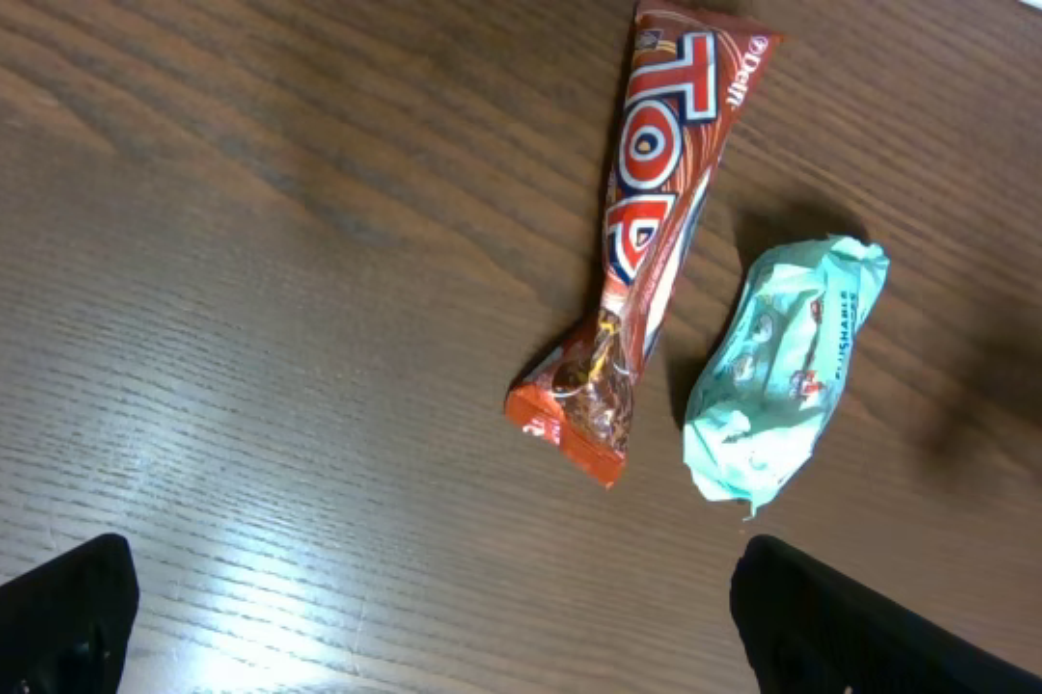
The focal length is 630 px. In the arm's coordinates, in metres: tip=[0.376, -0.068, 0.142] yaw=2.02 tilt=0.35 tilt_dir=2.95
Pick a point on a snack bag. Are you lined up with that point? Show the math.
Snack bag: pixel (701, 49)
Going straight down, the gripper lands at: (345, 367)
Error right in the image ≈ 0.120 m
Error up in the image ≈ 0.115 m
Image right, in the arm's axes = (cos(yaw), sin(yaw)) = (cos(2.02), sin(2.02)) = (-0.434, 0.901)
Image up, in the arm's axes = (-sin(yaw), cos(yaw)) = (-0.901, -0.434)
Move = error right × image right + error up × image up = 0.120 × (-0.434, 0.901) + 0.115 × (-0.901, -0.434) = (-0.156, 0.058) m
New position = tip + move = (0.376, -0.068) + (-0.156, 0.058) = (0.220, -0.010) m
Length of the move = √((-0.156)² + 0.058²) = 0.166 m
Lined up (within 0.02 m)? 0.166 ≥ 0.02, so no
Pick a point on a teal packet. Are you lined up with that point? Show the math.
Teal packet: pixel (765, 398)
Going straight down, the gripper lands at: (345, 367)
Error right in the image ≈ 0.158 m
Error up in the image ≈ -0.010 m
Image right, in the arm's axes = (cos(yaw), sin(yaw)) = (cos(2.02), sin(2.02)) = (-0.434, 0.901)
Image up, in the arm's axes = (-sin(yaw), cos(yaw)) = (-0.901, -0.434)
Move = error right × image right + error up × image up = 0.158 × (-0.434, 0.901) + (-0.010) × (-0.901, -0.434) = (-0.060, 0.147) m
New position = tip + move = (0.376, -0.068) + (-0.060, 0.147) = (0.316, 0.079) m
Length of the move = √((-0.060)² + 0.147²) = 0.159 m
Lined up (within 0.02 m)? 0.159 ≥ 0.02, so no
